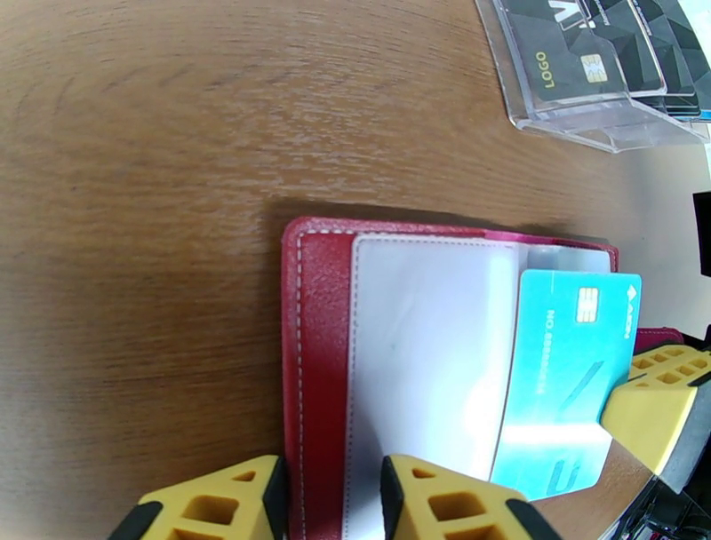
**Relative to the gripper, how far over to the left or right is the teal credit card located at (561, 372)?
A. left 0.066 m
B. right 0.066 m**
B.

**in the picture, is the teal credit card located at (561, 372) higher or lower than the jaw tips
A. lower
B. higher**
B.

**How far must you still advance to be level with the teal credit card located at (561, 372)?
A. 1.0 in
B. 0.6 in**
B.

